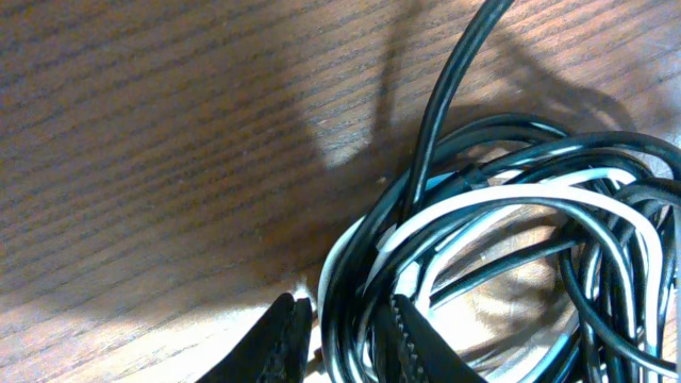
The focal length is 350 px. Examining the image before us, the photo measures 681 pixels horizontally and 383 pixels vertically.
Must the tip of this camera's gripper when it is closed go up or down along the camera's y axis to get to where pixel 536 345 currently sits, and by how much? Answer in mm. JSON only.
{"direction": "down", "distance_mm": 29}

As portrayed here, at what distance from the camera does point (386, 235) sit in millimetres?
94

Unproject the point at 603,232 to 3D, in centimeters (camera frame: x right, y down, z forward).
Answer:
(7.3, 1.1, 9.5)

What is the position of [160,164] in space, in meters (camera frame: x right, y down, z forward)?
(-0.045, -0.007, 0.085)

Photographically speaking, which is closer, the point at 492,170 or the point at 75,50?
the point at 75,50

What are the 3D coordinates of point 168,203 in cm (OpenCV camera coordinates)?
(-4.5, 0.3, 8.8)

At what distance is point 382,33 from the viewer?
0.291 feet

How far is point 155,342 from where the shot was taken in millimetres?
98

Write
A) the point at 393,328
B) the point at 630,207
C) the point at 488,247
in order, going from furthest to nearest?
the point at 488,247
the point at 630,207
the point at 393,328

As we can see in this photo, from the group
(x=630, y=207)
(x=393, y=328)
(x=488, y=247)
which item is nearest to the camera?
(x=393, y=328)

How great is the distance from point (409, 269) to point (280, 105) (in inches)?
2.20

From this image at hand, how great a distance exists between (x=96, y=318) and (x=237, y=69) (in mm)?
76

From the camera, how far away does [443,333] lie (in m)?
0.12

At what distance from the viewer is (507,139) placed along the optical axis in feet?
0.32

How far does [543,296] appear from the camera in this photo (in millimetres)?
132

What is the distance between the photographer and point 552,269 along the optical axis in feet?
0.42

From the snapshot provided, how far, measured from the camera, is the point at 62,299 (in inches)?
3.47

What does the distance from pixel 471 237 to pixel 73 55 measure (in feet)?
0.35

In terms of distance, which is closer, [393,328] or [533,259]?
[393,328]

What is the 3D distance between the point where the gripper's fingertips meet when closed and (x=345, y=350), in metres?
0.01

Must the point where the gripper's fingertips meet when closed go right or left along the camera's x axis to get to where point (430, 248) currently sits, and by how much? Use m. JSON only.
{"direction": "right", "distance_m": 0.025}

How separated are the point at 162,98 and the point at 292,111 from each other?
1.20 inches

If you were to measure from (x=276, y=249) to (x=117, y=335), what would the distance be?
0.162 feet

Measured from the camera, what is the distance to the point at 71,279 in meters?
0.09

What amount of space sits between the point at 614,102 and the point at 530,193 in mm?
58

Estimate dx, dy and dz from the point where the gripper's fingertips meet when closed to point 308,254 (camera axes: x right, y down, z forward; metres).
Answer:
(-0.009, -0.015, 0.006)

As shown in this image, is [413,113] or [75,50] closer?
[75,50]
